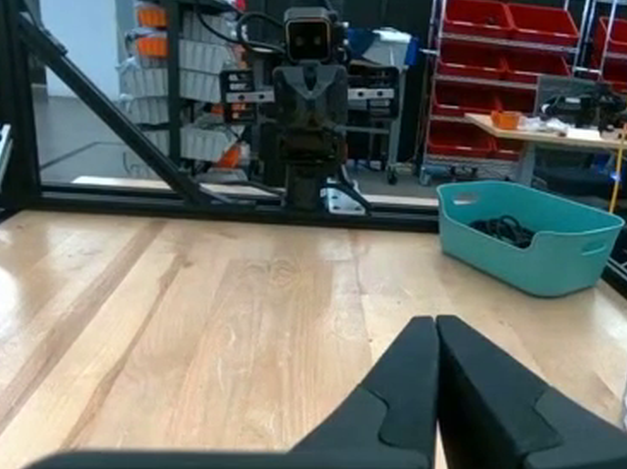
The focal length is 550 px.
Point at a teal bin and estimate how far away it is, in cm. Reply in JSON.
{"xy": [552, 267], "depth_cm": 56.7}
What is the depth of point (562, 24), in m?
4.184
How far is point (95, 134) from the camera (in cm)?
444.3
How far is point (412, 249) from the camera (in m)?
0.685
